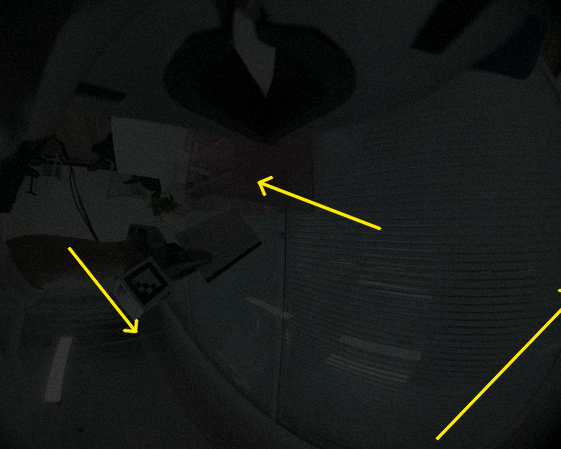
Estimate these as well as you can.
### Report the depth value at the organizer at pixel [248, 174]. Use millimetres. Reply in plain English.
I'd estimate 282 mm.

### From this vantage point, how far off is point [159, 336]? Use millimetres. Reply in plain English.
It's about 2348 mm away.

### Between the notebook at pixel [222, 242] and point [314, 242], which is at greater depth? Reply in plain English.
The more distant is point [314, 242].

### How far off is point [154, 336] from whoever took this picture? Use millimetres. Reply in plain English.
That's 2285 mm.

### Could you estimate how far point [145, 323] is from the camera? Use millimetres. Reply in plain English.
Looks like 2380 mm.

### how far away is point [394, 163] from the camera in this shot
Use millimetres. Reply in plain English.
385 mm or so.

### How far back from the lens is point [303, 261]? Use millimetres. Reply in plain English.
I'd estimate 578 mm.

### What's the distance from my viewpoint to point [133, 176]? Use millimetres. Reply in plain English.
It's about 1324 mm away.

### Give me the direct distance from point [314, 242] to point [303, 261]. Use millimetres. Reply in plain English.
About 83 mm, straight-line.

